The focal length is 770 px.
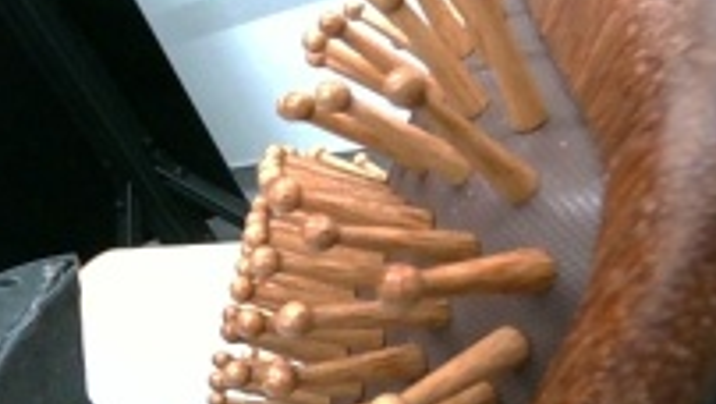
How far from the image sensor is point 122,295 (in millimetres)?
495

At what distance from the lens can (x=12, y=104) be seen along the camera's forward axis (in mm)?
1382

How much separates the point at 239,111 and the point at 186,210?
0.989ft

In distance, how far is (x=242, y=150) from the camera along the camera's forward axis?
5.857 feet

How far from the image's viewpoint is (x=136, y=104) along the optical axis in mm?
1430

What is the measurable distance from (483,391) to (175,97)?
4.588ft

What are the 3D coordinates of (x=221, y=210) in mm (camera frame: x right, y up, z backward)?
(-266, -18, -1479)

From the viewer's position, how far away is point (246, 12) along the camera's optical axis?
5.028 feet

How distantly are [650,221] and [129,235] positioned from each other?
1.519m

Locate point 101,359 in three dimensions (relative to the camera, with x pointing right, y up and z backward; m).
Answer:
(-0.152, -0.094, -0.439)

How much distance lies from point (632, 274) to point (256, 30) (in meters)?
1.559

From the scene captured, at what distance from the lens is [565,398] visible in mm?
45

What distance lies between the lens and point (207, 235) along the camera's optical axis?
1.540m

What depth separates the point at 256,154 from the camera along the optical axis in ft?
5.816

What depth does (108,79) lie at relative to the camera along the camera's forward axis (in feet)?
4.591

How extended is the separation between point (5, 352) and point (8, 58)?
1461 millimetres

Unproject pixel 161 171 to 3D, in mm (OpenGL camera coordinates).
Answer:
(-385, 58, -1480)
